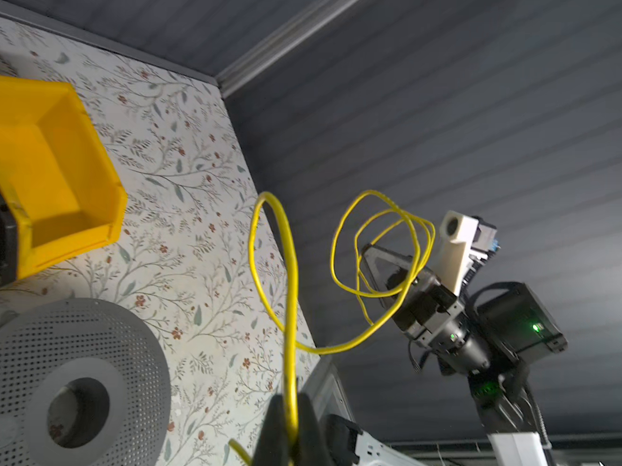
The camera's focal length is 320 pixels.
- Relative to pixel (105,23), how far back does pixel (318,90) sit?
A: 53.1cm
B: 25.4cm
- B
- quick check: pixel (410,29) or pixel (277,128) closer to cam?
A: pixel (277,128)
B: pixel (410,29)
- B
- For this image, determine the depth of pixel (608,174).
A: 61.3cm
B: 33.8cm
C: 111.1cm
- A
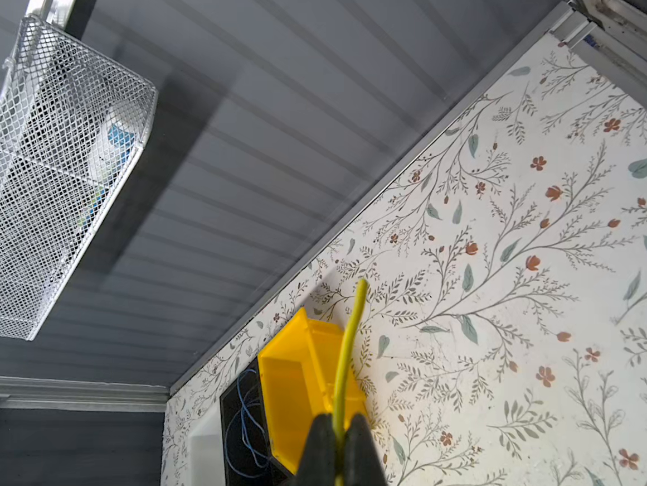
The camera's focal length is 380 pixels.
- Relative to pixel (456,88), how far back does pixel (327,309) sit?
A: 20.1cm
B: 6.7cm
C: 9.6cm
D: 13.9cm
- C
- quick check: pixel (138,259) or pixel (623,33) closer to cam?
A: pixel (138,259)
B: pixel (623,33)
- B
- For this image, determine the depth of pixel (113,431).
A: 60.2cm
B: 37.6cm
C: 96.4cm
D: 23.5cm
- C
